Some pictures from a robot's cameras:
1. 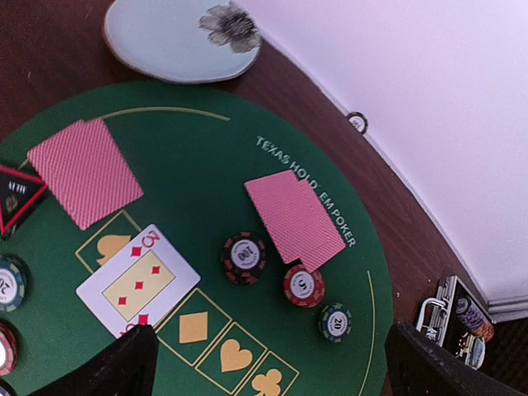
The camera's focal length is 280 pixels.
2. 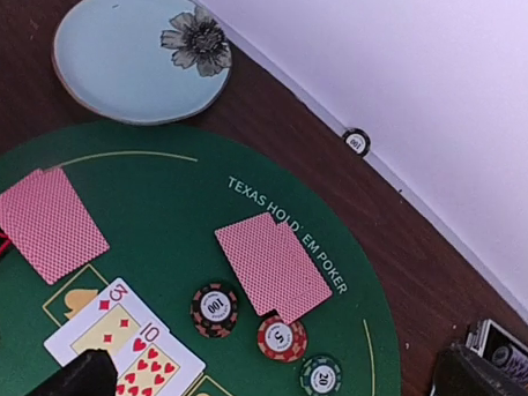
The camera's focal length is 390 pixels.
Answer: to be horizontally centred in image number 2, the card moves right.
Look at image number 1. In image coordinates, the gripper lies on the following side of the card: right.
